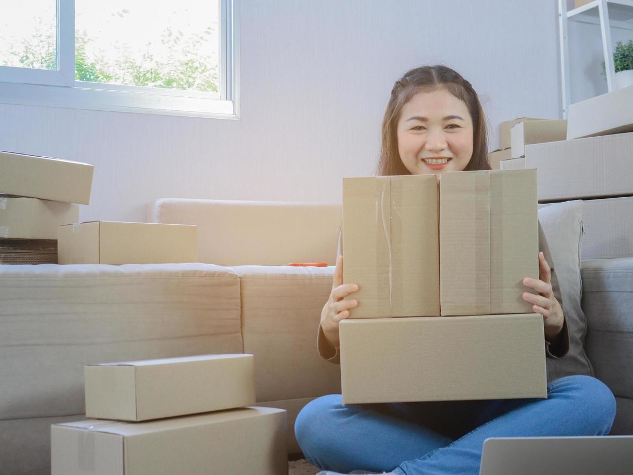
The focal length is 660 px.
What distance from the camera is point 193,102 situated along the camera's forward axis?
2.56m

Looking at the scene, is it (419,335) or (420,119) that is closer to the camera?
(419,335)

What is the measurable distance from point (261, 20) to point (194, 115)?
0.48 metres

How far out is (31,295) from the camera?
1.31m

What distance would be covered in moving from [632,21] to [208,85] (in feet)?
6.94

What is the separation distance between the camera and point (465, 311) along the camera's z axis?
3.27 feet

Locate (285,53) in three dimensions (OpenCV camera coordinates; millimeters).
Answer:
(-125, -740, 2670)

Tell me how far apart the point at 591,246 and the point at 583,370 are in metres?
0.45

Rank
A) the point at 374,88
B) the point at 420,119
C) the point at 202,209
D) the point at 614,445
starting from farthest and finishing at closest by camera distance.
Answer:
the point at 374,88
the point at 202,209
the point at 420,119
the point at 614,445

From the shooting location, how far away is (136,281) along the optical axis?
1.40 metres

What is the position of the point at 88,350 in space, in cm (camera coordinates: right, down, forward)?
(-46, 23, 134)

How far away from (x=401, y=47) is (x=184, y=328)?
6.15 ft

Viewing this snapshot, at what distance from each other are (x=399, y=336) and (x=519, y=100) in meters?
2.36

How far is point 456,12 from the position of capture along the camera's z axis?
9.77ft

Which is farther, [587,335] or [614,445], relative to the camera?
[587,335]

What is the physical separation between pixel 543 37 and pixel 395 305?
256 cm

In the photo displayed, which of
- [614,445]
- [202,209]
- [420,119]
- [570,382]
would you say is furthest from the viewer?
[202,209]

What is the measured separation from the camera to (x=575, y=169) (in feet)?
5.52

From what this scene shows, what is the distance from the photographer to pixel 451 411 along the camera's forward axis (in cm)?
116

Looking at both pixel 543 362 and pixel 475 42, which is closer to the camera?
pixel 543 362

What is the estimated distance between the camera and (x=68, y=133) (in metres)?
2.34

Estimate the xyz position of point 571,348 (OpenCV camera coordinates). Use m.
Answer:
(0.51, 0.22, 1.34)

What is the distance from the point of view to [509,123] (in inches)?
115
